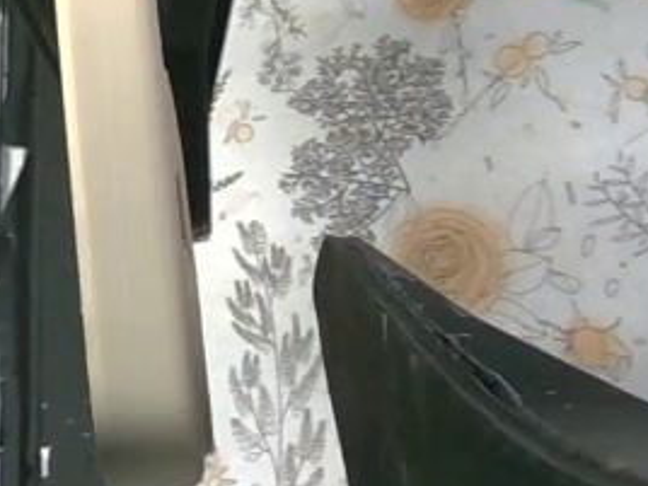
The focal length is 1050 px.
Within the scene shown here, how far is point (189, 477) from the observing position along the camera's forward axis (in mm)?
129

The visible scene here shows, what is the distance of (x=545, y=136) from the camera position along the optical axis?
38.2 centimetres

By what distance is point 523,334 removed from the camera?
1.215 feet

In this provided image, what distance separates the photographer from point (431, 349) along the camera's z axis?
4.11 inches

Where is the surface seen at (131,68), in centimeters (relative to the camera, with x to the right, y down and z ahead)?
(-2.3, -2.0, 12.0)

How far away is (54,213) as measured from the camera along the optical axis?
41.7 cm

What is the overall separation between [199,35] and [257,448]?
0.207m

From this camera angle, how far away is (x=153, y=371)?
0.392ft

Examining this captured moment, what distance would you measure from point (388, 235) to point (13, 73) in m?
0.177

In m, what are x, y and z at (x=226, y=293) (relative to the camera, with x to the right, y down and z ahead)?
(-0.038, 0.019, 0.395)

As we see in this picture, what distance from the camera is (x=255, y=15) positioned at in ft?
1.370

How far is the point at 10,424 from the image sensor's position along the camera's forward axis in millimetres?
401

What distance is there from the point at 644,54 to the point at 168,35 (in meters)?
0.224

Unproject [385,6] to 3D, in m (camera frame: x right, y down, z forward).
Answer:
(0.022, -0.091, 0.405)

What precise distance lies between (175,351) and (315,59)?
300 millimetres

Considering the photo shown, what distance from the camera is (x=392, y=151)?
393 mm

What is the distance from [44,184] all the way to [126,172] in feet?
1.035
